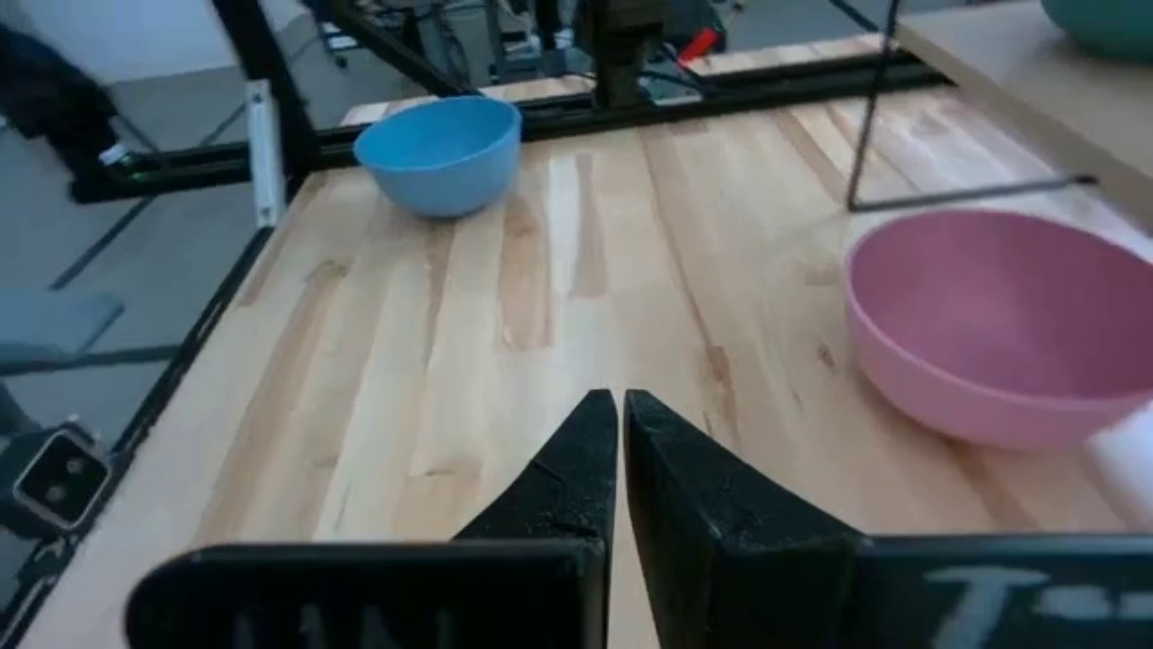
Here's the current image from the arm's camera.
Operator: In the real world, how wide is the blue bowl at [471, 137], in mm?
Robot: Edge to edge, the blue bowl at [471, 137] spans 128 mm.
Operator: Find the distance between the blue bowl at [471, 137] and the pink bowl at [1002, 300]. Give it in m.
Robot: The Euclidean distance from the blue bowl at [471, 137] to the pink bowl at [1002, 300] measures 0.461 m.
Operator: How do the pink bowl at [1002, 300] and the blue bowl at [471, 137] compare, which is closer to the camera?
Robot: Of the pink bowl at [1002, 300] and the blue bowl at [471, 137], the camera is closer to the pink bowl.
